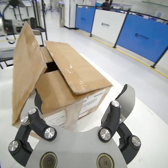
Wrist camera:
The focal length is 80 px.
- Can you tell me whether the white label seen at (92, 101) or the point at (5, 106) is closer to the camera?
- Looks like the white label seen at (92, 101).
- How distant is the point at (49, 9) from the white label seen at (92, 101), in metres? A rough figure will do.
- Straight line: 5.5 m.
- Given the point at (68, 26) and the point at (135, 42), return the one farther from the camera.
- It's the point at (68, 26).
